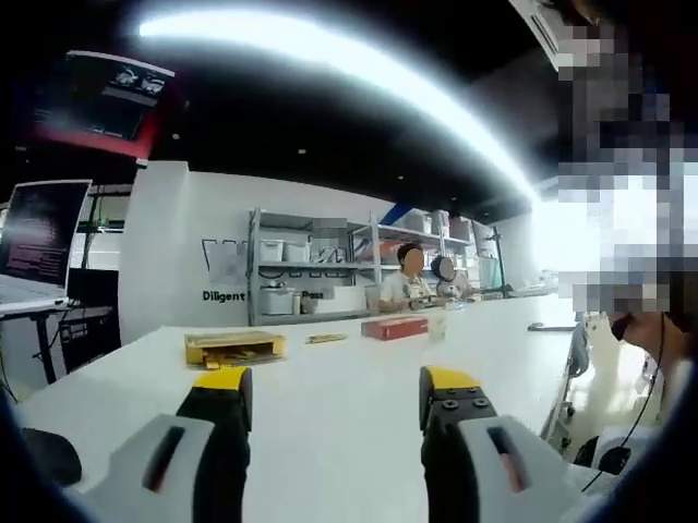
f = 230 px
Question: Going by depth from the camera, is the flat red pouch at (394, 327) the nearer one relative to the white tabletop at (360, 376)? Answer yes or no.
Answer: No.

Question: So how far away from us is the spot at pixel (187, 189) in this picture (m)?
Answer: 2.320 metres.

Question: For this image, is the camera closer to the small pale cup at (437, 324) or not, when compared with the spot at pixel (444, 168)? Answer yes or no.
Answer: Yes.

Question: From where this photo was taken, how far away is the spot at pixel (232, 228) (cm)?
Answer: 260.9 centimetres.

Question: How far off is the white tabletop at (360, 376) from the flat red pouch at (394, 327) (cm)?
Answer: 35.6 centimetres.

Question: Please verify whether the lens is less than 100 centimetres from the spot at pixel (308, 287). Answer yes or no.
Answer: No.

